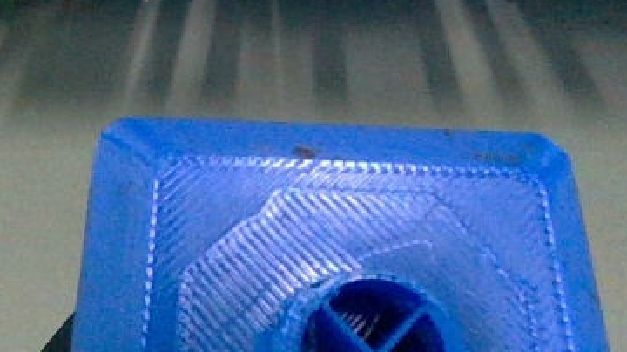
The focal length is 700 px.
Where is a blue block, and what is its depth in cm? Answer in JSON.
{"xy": [340, 331], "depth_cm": 6.3}
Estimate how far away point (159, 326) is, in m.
0.063
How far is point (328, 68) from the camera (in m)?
1.074
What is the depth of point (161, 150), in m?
0.066
